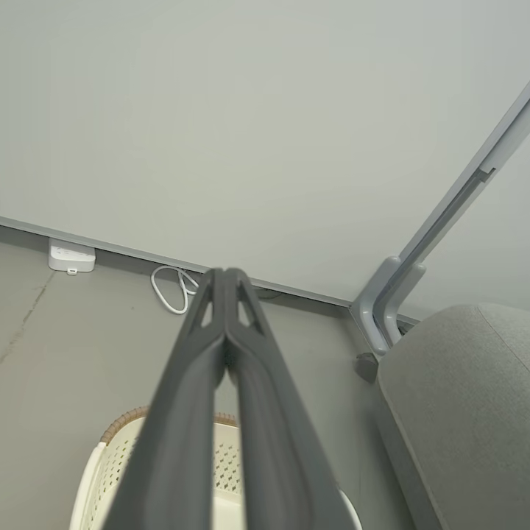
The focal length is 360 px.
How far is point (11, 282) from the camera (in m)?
0.69
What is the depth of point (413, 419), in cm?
57.7
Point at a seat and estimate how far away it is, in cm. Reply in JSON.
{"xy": [500, 412], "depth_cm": 45.9}
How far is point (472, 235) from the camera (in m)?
0.84
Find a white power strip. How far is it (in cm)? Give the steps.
Position in the image: (72, 258)
Endpoints: (48, 253), (94, 264)
Size in pixels = sqrt((94 - 48)^2 + (264 - 253)^2) = 47 px
Actual size ≈ 9.5 cm
Distance = focal length * actual size / size in pixels = 360 * 9.5 / 47 = 72.8 cm
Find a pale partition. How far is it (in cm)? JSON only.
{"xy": [205, 132], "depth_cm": 65.3}
